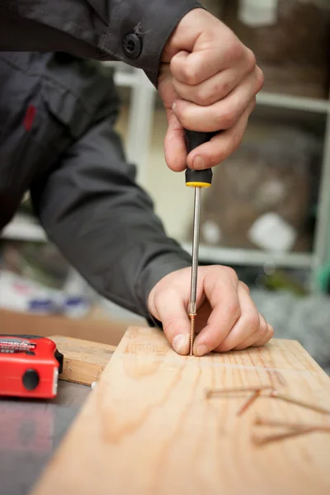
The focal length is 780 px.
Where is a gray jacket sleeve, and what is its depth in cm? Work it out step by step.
Pixel: (106, 221)
Opposite edges: (69, 148), (148, 318)
Span in the image = sqrt((148 - 69)^2 + (318 - 148)^2) = 187 px
True span: about 17.2 cm
Distance from the camera = focal length * true span / span in the image = 780 * 17.2 / 187 = 71.7 cm
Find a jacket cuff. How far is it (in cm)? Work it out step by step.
Pixel: (156, 276)
Opposite edges: (142, 313), (182, 250)
Span in the image = sqrt((182 - 142)^2 + (313 - 250)^2) = 75 px
True span: about 6.1 cm
Distance from the camera = focal length * true span / span in the image = 780 * 6.1 / 75 = 63.4 cm
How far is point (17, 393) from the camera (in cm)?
49.2
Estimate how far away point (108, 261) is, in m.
0.683
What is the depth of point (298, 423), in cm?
44.8
